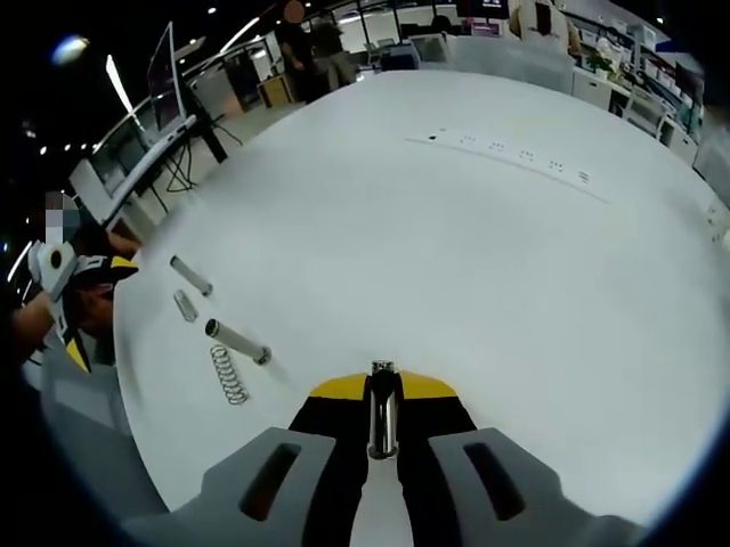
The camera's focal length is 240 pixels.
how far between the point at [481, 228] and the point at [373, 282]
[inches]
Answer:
approximately 4.1 in
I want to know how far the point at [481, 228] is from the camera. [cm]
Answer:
approximately 19.3 cm
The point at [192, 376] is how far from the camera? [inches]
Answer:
approximately 6.5 in
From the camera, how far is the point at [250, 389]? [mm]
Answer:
approximately 152 mm
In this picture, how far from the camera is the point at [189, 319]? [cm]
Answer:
approximately 20.2 cm
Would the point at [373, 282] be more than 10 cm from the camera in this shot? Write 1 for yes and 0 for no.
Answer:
1
